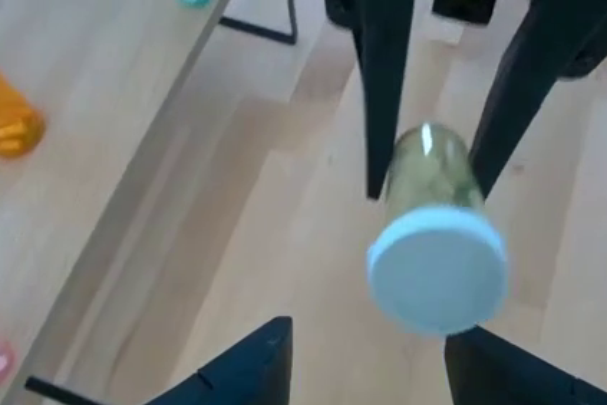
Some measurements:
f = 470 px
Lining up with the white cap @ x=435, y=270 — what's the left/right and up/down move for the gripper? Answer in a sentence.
Move 10 mm to the right and 24 mm up.
